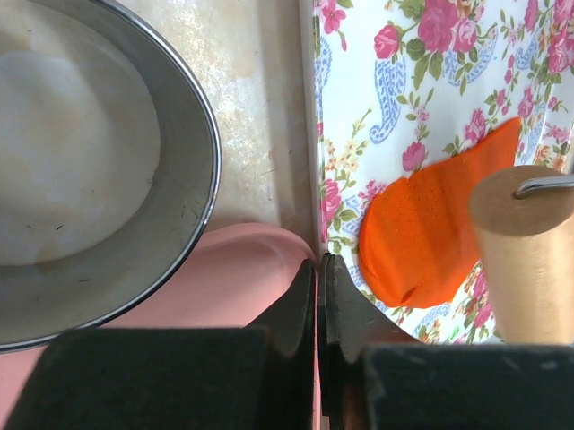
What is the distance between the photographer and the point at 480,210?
0.491ft

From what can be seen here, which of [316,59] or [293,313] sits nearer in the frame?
[293,313]

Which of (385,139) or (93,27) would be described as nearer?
(93,27)

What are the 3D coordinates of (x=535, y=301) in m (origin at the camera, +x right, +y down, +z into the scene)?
(0.105, 0.036, 0.153)

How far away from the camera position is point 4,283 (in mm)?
105

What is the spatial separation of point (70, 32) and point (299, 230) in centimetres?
9.7

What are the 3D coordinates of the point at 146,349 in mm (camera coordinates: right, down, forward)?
(-12, 12, 35)

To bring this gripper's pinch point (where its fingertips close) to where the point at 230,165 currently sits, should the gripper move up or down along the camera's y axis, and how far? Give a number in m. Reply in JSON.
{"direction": "up", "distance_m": 0.036}

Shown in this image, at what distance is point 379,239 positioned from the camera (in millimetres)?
180

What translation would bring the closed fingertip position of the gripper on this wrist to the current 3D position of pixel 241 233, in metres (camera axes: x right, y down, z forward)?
(-0.030, -0.013, -0.011)

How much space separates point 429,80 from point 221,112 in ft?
0.316

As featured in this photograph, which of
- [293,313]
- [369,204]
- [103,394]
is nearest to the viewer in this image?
[103,394]

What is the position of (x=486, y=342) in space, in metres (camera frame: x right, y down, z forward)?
(0.168, 0.108, 0.310)

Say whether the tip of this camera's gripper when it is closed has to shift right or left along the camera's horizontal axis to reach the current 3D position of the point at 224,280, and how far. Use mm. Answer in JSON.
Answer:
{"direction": "left", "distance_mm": 36}

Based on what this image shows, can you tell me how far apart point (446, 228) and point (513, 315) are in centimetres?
6.0

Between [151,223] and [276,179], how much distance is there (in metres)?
0.048

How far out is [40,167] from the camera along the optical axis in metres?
0.104

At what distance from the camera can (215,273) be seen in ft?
0.456

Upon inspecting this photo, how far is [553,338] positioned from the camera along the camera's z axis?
6.43 inches

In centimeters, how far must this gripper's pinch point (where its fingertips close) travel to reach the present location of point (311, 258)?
0.9

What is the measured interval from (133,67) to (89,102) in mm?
15

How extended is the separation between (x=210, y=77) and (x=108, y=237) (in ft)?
0.185

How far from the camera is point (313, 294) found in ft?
0.353

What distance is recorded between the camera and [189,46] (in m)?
0.113

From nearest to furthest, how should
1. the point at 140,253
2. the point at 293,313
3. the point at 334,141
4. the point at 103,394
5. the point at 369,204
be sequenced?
the point at 103,394, the point at 293,313, the point at 140,253, the point at 334,141, the point at 369,204

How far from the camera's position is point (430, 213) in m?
0.196

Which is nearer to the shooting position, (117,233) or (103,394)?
(103,394)
